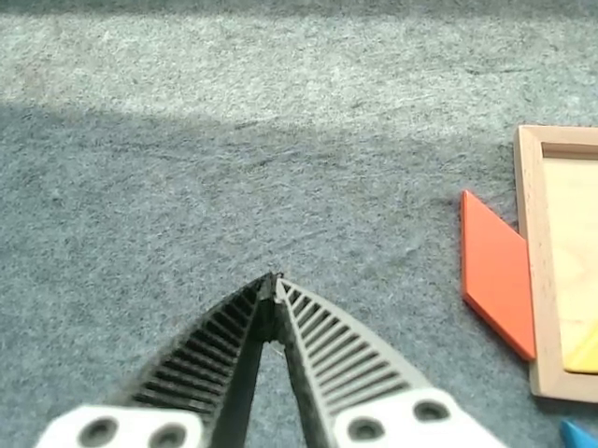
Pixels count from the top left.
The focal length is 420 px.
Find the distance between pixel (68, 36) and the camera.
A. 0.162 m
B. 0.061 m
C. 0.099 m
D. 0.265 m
D
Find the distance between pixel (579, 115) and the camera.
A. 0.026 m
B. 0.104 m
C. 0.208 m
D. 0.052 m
C
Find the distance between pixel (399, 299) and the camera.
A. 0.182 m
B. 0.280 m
A
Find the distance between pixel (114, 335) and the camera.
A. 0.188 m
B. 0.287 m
A
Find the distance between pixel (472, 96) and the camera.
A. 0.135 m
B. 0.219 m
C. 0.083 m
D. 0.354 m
B
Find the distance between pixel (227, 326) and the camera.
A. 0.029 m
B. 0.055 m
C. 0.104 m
C
